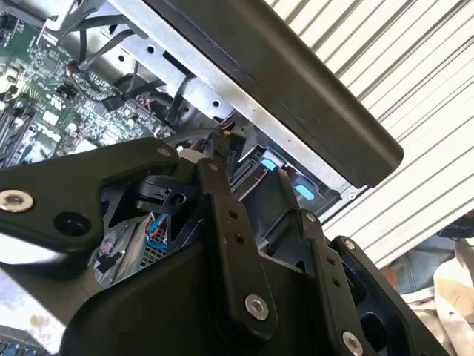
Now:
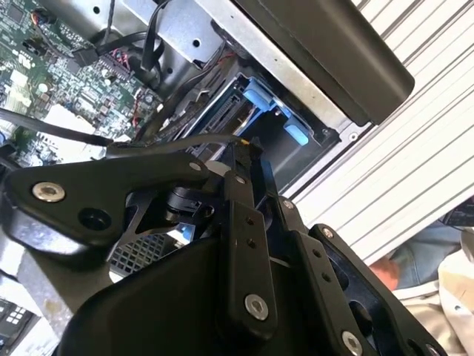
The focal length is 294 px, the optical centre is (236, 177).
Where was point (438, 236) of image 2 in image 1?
[433, 245]
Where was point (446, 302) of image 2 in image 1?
[440, 308]
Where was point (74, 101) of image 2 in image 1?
[99, 137]
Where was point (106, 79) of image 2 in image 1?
[129, 119]
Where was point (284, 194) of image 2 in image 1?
hidden
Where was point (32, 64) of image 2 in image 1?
[63, 106]
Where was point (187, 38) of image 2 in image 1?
[208, 99]
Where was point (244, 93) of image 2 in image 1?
[261, 161]
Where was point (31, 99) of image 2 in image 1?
[60, 135]
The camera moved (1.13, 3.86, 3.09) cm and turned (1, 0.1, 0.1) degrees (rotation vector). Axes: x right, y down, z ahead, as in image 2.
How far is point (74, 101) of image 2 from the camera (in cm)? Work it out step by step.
Same point in image 1: (99, 137)
Lens distortion: small
Without the rotation = (99, 137) rotated by (-1, -0.1, -0.1) degrees = (99, 142)
Parallax in y = 142 − 101 = 41 px
Pixels from centre = 142 − 177 = -35 px
Depth = (focal length × move down − pixels from centre × move ahead) / parallax = (294 × 3.86 − (-35) × 3.09) / 41 = (1134.84 − (-108.15)) / 41 = 1242.99 / 41 = 30.3 cm
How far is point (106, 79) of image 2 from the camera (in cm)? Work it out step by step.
Same point in image 1: (129, 119)
Lens distortion: small
Without the rotation = (129, 119) rotated by (-1, -0.1, -0.1) degrees = (129, 124)
Parallax in y = 124 − 79 = 45 px
Pixels from centre = 124 − 177 = -53 px
Depth = (focal length × move down − pixels from centre × move ahead) / parallax = (294 × 3.86 − (-53) × 3.09) / 45 = (1134.84 − (-163.77)) / 45 = 1298.61 / 45 = 28.9 cm
